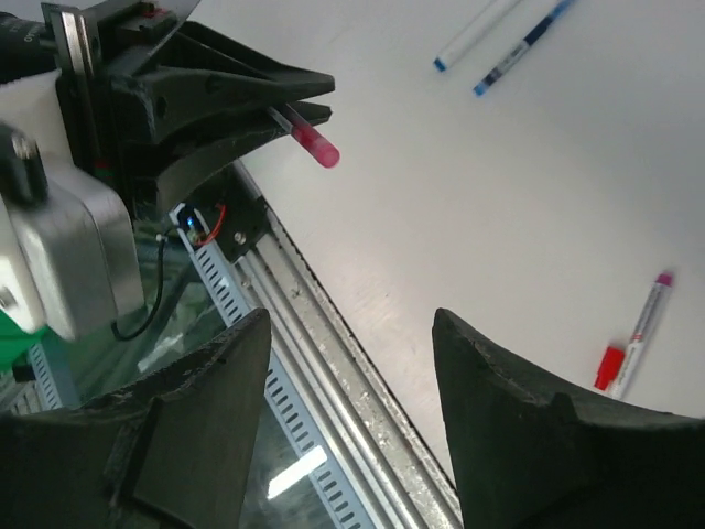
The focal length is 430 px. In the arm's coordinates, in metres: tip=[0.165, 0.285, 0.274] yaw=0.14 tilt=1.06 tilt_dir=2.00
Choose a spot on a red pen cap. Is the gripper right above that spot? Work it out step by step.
Red pen cap: pixel (613, 358)
Where the gripper would land: (486, 309)
Gap right in the image ≈ 0.097 m
Gap up in the image ≈ -0.038 m
Image right, in the arm's axes = (cos(yaw), sin(yaw)) = (cos(0.14), sin(0.14)) = (0.990, 0.140)
Image up, in the arm's axes = (-sin(yaw), cos(yaw)) = (-0.140, 0.990)
Move = gap right · image right + gap up · image up = 0.097 · (0.990, 0.140) + (-0.038) · (-0.140, 0.990) = (0.101, -0.024) m
Target = tip + move = (0.165, 0.285) + (0.101, -0.024) = (0.266, 0.261) m
Distance to move = √(0.101² + (-0.024)²) = 0.104 m
Lined up (within 0.02 m)? 0.104 ≥ 0.02, so no
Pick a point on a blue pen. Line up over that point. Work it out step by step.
Blue pen: pixel (518, 52)
Where the gripper would land: (486, 309)
Gap right in the image ≈ 0.036 m
Gap up in the image ≈ 0.231 m
Image right, in the arm's axes = (cos(yaw), sin(yaw)) = (cos(0.14), sin(0.14)) = (0.990, 0.140)
Image up, in the arm's axes = (-sin(yaw), cos(yaw)) = (-0.140, 0.990)
Move = gap right · image right + gap up · image up = 0.036 · (0.990, 0.140) + 0.231 · (-0.140, 0.990) = (0.003, 0.234) m
Target = tip + move = (0.165, 0.285) + (0.003, 0.234) = (0.168, 0.519) m
Distance to move = √(0.003² + 0.234²) = 0.234 m
Lined up before the move (within 0.02 m)? 0.234 ≥ 0.02, so no
